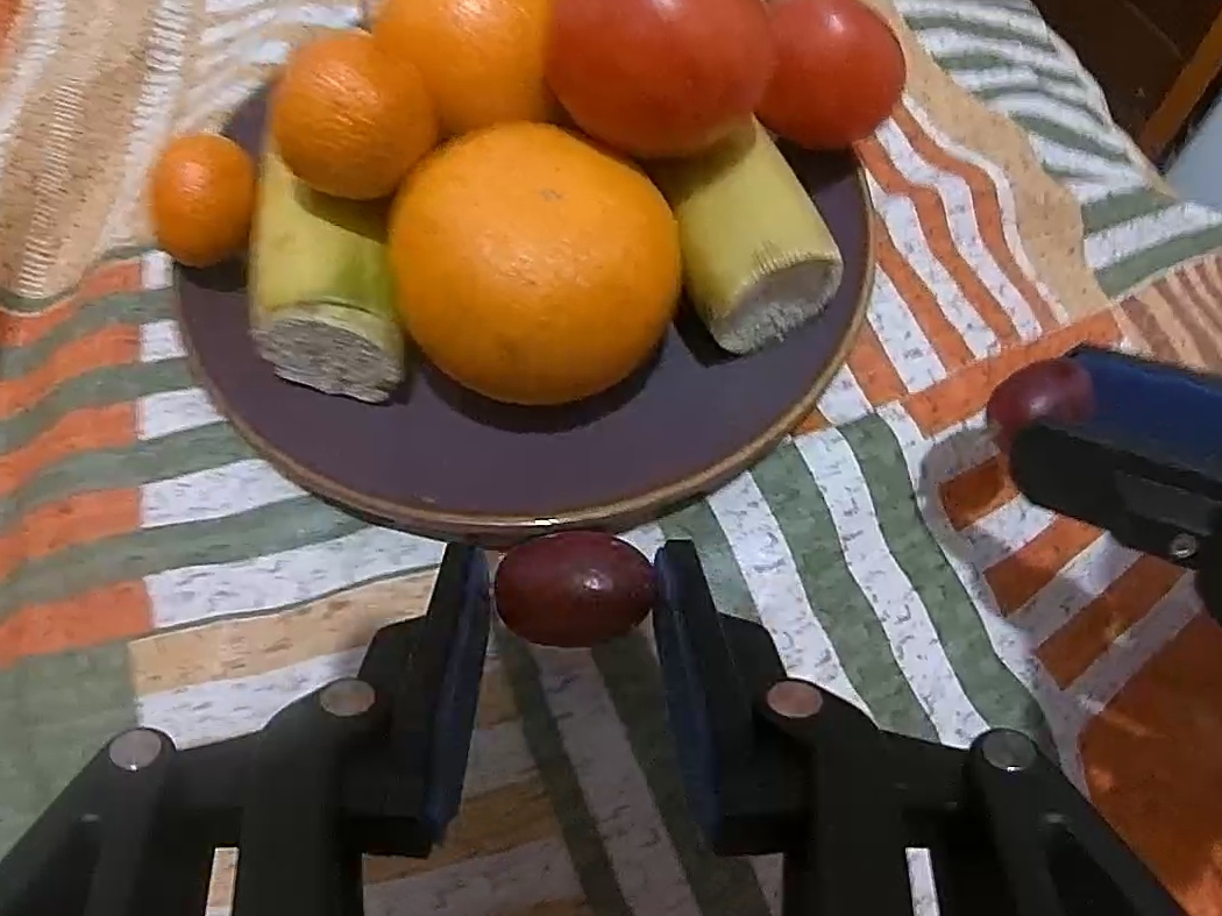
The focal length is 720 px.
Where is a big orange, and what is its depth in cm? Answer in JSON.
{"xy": [534, 263], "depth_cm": 13.3}
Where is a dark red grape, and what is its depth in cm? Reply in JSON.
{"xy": [573, 589], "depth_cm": 11.1}
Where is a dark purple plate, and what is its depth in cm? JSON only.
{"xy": [549, 482], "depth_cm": 14.9}
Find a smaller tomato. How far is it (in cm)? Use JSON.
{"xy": [831, 65], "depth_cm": 16.0}
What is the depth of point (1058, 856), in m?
0.049
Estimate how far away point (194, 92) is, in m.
0.229
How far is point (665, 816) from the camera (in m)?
0.117
